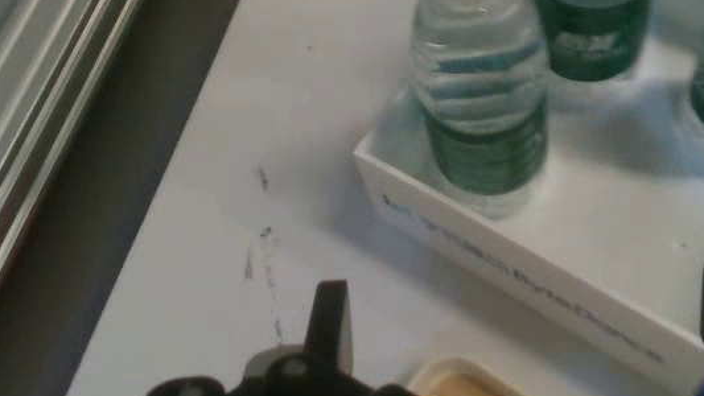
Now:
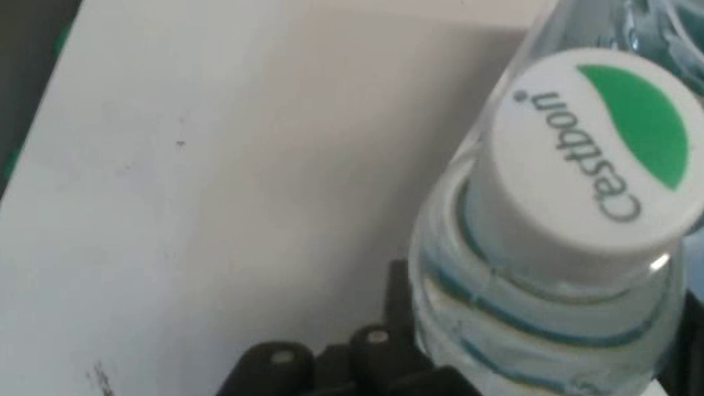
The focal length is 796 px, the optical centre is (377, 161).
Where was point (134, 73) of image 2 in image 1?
[281, 9]
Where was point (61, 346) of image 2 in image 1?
[236, 157]
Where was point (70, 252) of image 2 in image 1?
[242, 108]
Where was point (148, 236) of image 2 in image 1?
[287, 99]
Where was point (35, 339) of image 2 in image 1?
[221, 154]
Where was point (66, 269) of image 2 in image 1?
[239, 117]
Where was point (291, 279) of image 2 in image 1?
[371, 122]
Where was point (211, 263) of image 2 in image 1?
[324, 113]
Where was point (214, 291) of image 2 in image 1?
[325, 128]
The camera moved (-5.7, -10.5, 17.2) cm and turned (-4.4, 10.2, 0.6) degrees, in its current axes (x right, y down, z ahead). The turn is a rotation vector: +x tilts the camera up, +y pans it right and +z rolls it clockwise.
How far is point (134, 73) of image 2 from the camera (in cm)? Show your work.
Same point in image 1: (281, 9)
Lens distortion: small
With the camera's turn undone = (281, 9) rotated by (4.4, -10.2, -0.6) degrees = (127, -61)
Shift in y = -61 - 73 = -134 px
Pixels from centre = -61 - 161 = -222 px
Depth = (focal length · move down - pixels from centre · move ahead) / shift = (796 · (-10.5) - (-222) · 17.2) / (-134) = (-8358 - (-3818.4)) / (-134) = -4539.6 / (-134) = 33.9 cm
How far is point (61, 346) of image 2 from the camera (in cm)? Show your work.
Same point in image 1: (236, 157)
Lens distortion: small
With the camera's turn undone = (236, 157) rotated by (4.4, -10.2, -0.6) degrees = (82, 96)
Shift in y = 96 - 346 = -250 px
Pixels from centre = 96 - 161 = -65 px
Depth = (focal length · move down - pixels from centre · move ahead) / shift = (796 · (-10.5) - (-65) · 17.2) / (-250) = (-8358 - (-1118)) / (-250) = -7240 / (-250) = 29.0 cm
